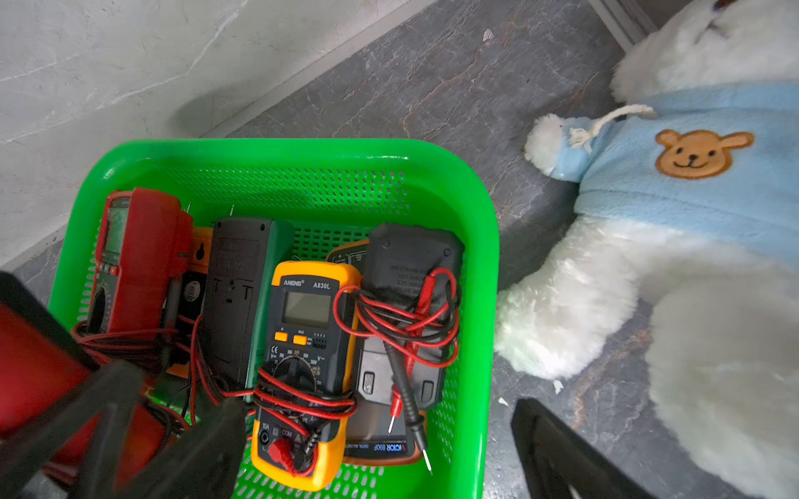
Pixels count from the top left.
Determine if the end effector, advanced 4.6 centimetres along its pointing direction, would still be short of the white bear near [692, 216].
yes
The yellow multimeter near [307, 346] — how far ahead of the fingertips along the approach axis? Round it.
8 centimetres
Tell me whether the yellow multimeter near [307, 346] is left or right of the end effector.
left
How far left or right of the fingertips is the white bear near [692, 216]? Round it.
18 centimetres right
